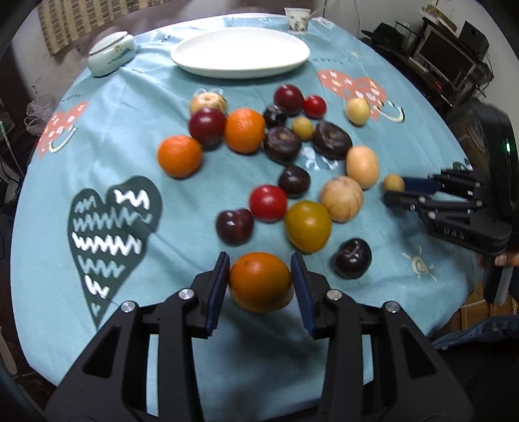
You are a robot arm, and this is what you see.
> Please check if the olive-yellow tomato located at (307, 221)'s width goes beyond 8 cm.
No
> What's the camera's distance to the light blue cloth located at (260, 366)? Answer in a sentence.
The camera's distance to the light blue cloth located at (260, 366) comes out to 11.7 cm.
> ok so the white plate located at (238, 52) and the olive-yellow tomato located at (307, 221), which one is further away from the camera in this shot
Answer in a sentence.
Of the white plate located at (238, 52) and the olive-yellow tomato located at (307, 221), the more distant from the viewpoint is the white plate.
